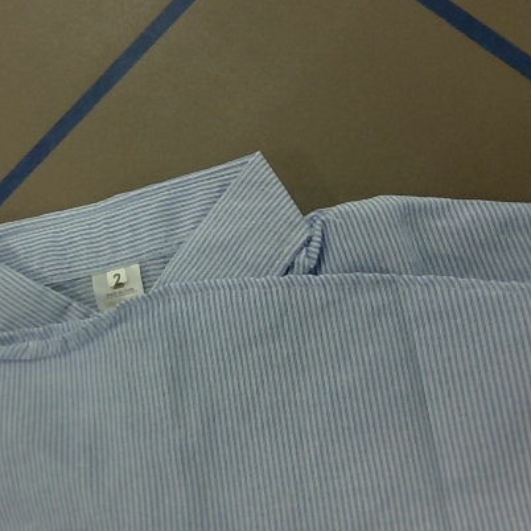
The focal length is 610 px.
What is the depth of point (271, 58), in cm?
31.8
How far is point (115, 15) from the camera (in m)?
0.34
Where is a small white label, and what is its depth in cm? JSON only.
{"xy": [118, 285], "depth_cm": 29.8}
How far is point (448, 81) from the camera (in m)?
0.30
